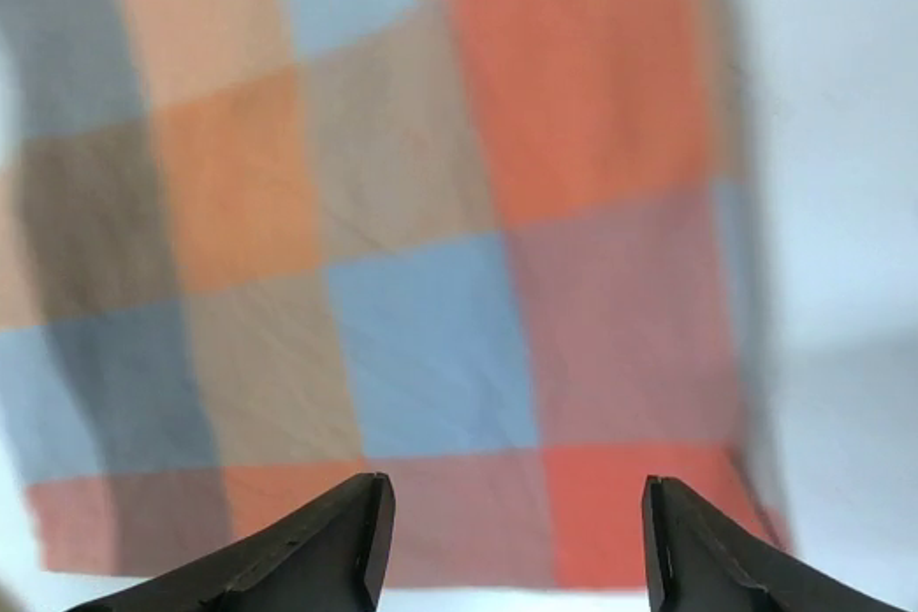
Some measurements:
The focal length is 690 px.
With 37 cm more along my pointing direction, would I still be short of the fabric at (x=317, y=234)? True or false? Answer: False
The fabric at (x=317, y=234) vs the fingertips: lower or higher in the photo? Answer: Higher
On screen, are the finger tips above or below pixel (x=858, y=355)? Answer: Below
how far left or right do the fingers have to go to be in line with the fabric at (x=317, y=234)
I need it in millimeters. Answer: Left: 109 mm
